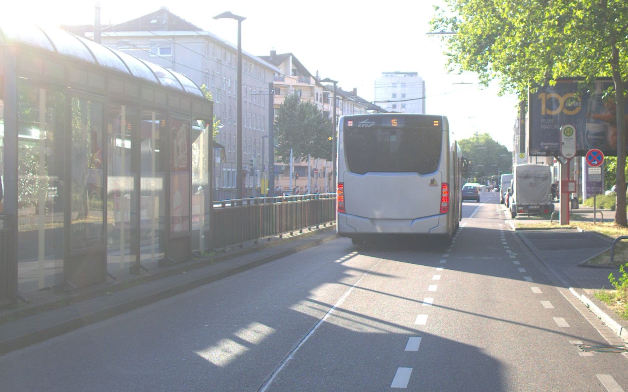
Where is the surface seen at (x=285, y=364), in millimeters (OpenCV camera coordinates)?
(-237, 1409, 9713)

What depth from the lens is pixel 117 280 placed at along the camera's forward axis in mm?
14581

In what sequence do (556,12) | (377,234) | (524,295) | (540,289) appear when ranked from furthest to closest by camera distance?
(556,12)
(377,234)
(540,289)
(524,295)

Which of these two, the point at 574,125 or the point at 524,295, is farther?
the point at 574,125

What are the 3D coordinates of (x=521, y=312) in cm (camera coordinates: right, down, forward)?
(252, 140, 1404)

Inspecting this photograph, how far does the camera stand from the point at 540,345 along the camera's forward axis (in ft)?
36.5

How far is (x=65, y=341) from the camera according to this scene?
35.0ft

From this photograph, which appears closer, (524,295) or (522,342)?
(522,342)

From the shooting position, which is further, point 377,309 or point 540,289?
point 540,289

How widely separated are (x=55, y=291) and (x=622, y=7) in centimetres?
3021

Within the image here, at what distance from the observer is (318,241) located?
27.3 meters

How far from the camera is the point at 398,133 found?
25.0 metres

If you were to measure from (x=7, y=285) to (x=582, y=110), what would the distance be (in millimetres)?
32982

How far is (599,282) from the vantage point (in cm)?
1818

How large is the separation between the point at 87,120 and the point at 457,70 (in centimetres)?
6175

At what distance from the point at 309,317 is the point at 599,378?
174 inches

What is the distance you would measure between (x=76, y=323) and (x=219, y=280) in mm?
5957

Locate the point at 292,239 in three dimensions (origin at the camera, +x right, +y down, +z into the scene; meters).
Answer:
(-0.48, 0.95, 25.81)

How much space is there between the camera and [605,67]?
37.6 metres

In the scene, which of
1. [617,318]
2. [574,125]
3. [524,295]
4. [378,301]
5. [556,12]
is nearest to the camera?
[617,318]

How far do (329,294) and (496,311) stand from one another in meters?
2.71

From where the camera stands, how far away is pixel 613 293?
15593 mm

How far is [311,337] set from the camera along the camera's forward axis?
454 inches
